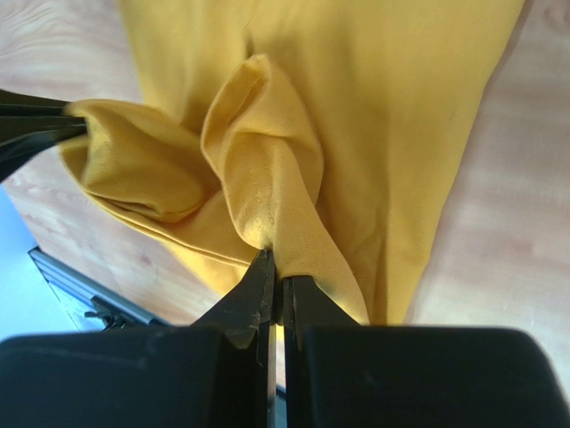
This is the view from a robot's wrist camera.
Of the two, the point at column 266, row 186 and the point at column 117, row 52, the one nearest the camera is the point at column 266, row 186.
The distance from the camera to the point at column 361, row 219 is 0.201 m.
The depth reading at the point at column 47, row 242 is 0.623 m.
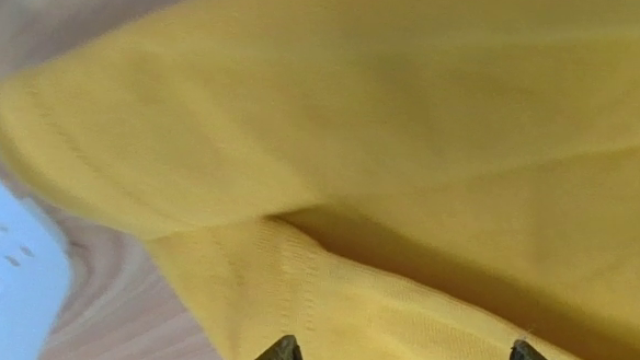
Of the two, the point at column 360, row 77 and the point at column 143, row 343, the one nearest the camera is the point at column 360, row 77.
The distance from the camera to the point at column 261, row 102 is 0.162 m.
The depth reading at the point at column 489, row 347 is 0.177 m.
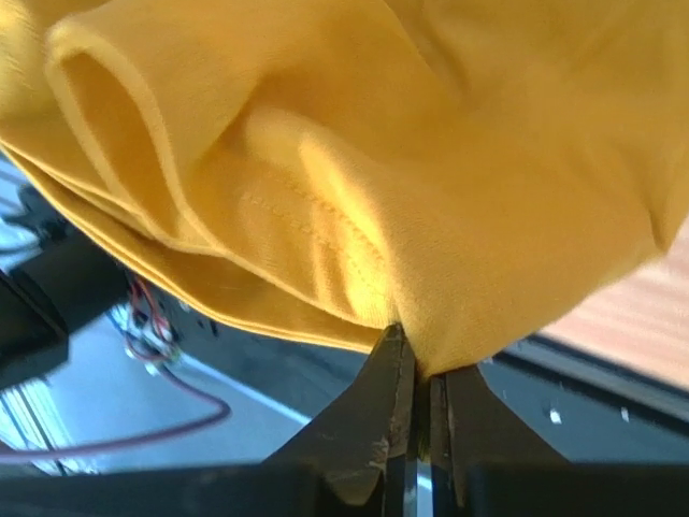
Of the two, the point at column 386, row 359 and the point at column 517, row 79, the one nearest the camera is the point at column 386, row 359.
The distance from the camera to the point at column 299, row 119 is 0.138 m.
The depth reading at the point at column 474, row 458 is 0.078 m.
